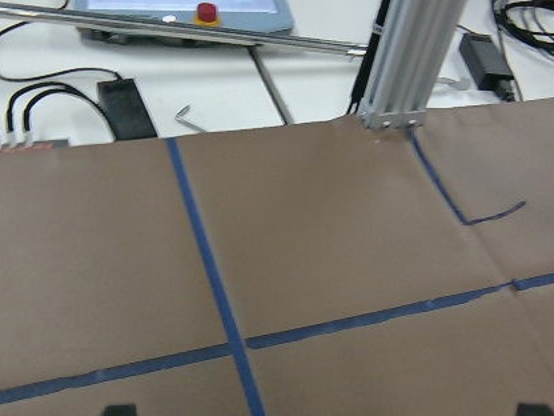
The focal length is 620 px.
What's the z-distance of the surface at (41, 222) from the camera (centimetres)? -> 51.2 centimetres, roughly.
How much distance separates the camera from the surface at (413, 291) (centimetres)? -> I'd estimate 52.1 centimetres.
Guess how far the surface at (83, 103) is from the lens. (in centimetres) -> Looks like 70.9 centimetres.
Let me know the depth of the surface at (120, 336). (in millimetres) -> It's 453 millimetres away.
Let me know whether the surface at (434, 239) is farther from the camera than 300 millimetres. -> yep
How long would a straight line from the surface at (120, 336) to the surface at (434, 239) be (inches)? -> About 11.3 inches.
